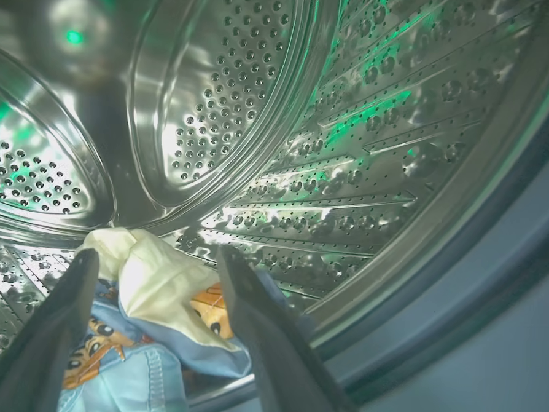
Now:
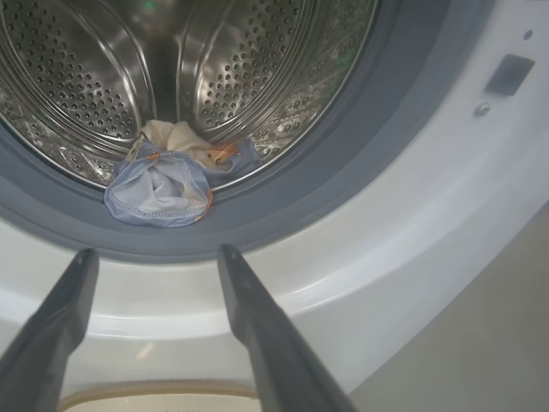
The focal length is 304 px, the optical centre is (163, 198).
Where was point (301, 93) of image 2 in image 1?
[308, 134]
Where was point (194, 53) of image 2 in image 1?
[150, 97]
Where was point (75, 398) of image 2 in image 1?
out of view
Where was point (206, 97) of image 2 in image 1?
[175, 148]
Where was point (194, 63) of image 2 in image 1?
[152, 110]
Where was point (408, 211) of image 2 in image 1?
out of view
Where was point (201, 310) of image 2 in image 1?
out of view
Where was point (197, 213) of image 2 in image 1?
out of view
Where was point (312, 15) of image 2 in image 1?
[309, 21]
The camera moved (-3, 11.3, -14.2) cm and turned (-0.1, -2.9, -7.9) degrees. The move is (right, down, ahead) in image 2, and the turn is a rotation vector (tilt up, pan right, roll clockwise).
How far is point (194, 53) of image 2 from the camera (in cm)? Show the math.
Match in image 1: (150, 97)
Lens distortion: small
With the camera's turn undone = (150, 97) rotated by (0.1, 2.9, 7.9) degrees = (179, 97)
Parallax in y = 97 − 53 = 44 px
Pixels from centre = 97 − 198 = -101 px
Depth = (focal length × move down − pixels from centre × move ahead) / parallax = (304 × 11.3 − (-101) × (-14.2)) / 44 = (3435.2 − 1434.2) / 44 = 2001 / 44 = 45.5 cm
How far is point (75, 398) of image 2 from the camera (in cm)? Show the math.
Match in image 1: out of view, so can't triangulate
Estimated depth ≈ 29.7 cm
